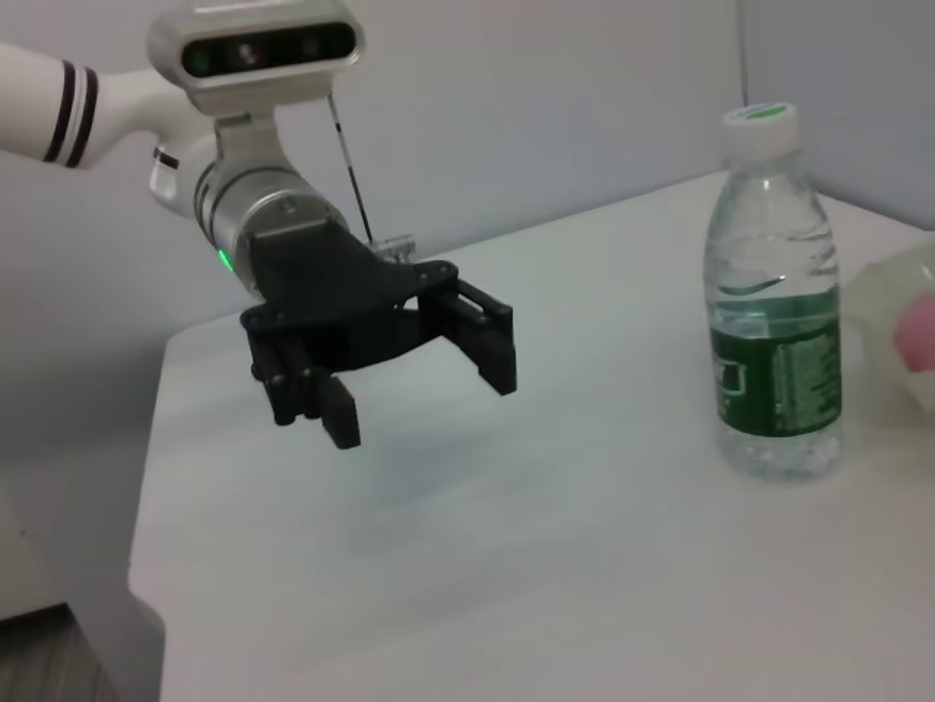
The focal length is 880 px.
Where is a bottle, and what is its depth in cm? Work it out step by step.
Position in the image: (773, 307)
Edge pixels: (770, 104), (775, 477)
Apparent size = √((775 − 770)² + (477 − 104)²) = 373 px
Physical size ≈ 17.9 cm
Distance = focal length × physical size ÷ apparent size = 880 × 17.9 ÷ 373 = 42.2 cm
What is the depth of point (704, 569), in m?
0.398
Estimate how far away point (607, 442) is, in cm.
50.8
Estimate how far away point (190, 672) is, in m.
0.409
